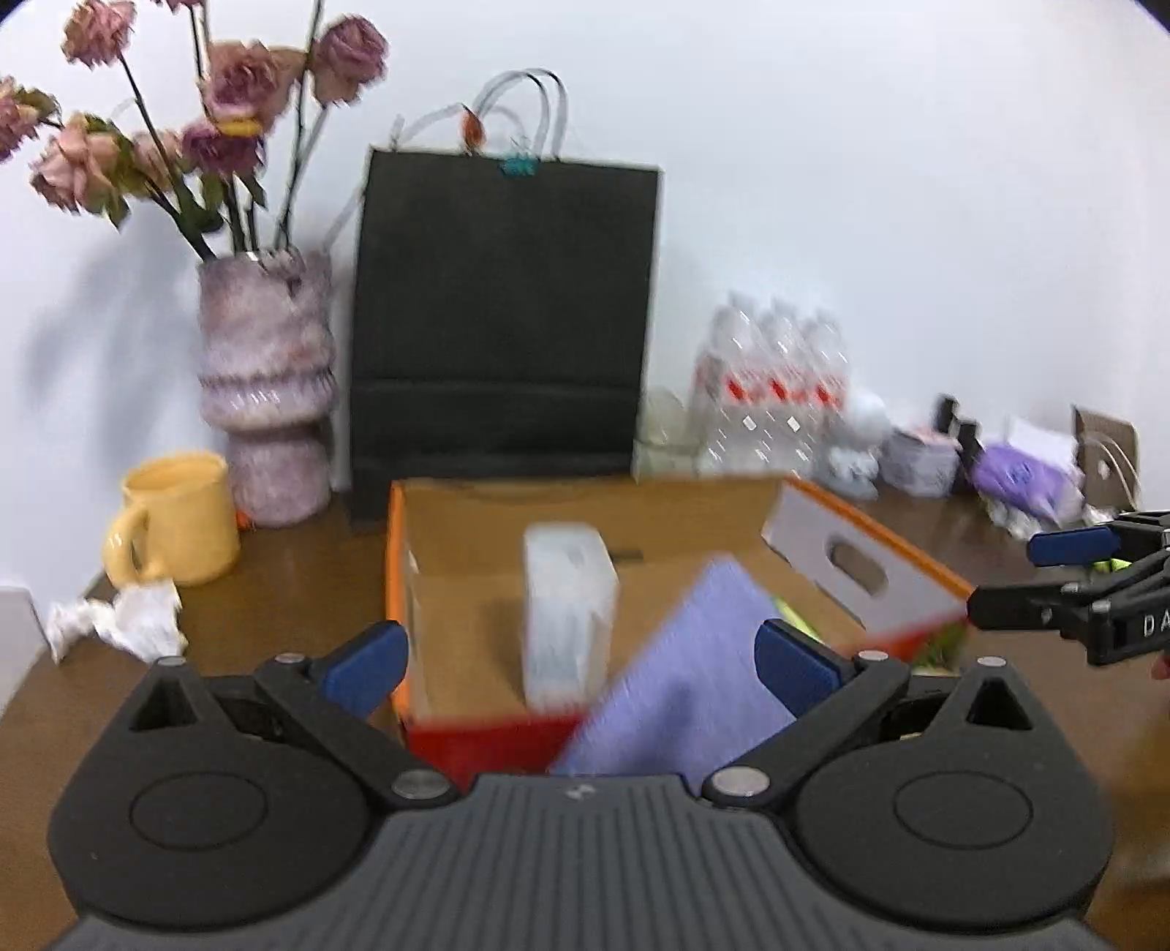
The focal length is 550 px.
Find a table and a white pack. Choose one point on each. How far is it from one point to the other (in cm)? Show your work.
Table: at (293, 586), depth ≈ 36.5 cm
White pack: at (571, 608), depth ≈ 25.6 cm
Gap across the image ≈ 21.1 cm
Depth gap = 36.5 - 25.6 = 10.9 cm
Straight-line distance = √(gap across the image² + depth gap²) = √(21.1² + 10.9²) = 23.7 cm
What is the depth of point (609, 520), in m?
0.435
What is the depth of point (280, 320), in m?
0.382
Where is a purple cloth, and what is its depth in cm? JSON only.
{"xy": [688, 681], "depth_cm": 19.3}
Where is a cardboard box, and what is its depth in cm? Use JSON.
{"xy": [871, 564], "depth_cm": 37.3}
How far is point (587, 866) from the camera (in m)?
0.046
